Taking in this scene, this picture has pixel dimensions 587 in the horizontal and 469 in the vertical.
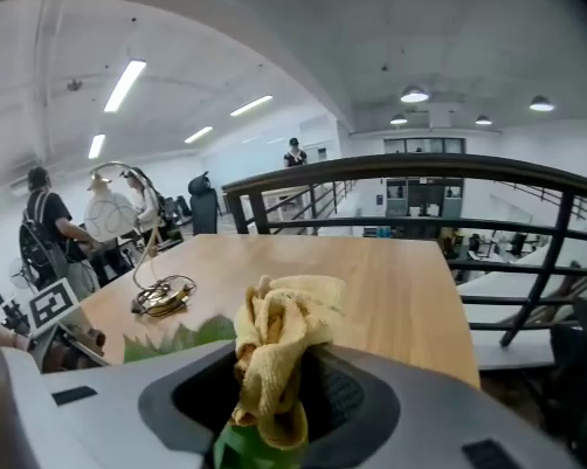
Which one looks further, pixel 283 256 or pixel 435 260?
pixel 283 256

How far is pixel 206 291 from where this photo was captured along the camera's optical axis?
1.409ft

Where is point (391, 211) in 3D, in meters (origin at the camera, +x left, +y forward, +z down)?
(-4.065, 7.045, -1.020)

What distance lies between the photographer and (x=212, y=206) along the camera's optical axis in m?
1.269

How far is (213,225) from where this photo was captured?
49.69 inches

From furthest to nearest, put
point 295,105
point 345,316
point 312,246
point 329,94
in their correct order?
1. point 295,105
2. point 329,94
3. point 312,246
4. point 345,316

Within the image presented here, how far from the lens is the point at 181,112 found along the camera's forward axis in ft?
12.172

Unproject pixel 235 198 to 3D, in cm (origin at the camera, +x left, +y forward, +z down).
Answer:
(29.8, 88.9, -19.3)

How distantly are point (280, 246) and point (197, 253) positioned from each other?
0.392m

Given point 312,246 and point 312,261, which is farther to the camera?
point 312,246

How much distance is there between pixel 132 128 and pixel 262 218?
16.809 feet

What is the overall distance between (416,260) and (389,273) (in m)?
0.107

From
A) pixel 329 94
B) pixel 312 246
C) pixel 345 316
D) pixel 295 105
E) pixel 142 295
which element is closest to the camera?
pixel 345 316

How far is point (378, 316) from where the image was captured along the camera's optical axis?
0.285 meters

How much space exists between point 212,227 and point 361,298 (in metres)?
1.214

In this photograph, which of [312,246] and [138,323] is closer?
[138,323]

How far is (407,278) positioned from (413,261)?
0.287 feet

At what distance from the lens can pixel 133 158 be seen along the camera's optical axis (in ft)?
12.964

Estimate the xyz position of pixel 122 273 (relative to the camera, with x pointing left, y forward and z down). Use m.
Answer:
(1.875, 1.400, 0.383)

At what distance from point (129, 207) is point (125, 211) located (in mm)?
17

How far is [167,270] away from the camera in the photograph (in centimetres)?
59.0

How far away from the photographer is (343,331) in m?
0.267

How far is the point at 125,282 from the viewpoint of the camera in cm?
53.8
